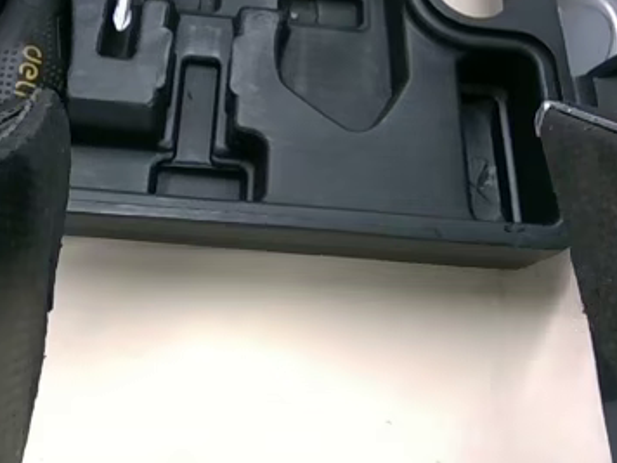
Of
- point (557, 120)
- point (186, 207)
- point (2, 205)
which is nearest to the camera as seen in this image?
point (2, 205)

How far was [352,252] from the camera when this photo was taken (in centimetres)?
19.4

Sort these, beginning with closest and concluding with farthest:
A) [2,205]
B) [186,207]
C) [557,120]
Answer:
[2,205], [557,120], [186,207]

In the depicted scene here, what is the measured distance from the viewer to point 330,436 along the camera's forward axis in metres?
0.181

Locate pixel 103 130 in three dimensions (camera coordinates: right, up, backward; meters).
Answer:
(-0.060, 0.029, -0.192)

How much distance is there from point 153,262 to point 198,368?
33 millimetres

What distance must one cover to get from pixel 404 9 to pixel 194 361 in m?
0.124

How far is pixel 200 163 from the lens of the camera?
0.651 feet

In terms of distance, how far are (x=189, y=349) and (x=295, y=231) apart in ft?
0.143

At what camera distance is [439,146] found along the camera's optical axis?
0.626 ft

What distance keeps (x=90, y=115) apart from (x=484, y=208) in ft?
0.390

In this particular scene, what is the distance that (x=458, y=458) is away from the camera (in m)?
0.184

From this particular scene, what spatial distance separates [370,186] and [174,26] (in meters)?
0.079

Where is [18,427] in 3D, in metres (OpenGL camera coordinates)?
(-0.031, -0.021, -0.073)

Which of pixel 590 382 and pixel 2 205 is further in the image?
pixel 590 382

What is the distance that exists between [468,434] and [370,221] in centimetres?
6.4

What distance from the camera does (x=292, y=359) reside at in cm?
18.8

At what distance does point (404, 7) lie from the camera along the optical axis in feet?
0.690

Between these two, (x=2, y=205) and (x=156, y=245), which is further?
(x=156, y=245)

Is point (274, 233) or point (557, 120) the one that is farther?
point (274, 233)

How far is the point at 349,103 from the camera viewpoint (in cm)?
20.6

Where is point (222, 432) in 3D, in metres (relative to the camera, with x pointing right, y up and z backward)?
(-0.022, -0.051, -0.176)

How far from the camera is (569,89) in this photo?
20.2cm
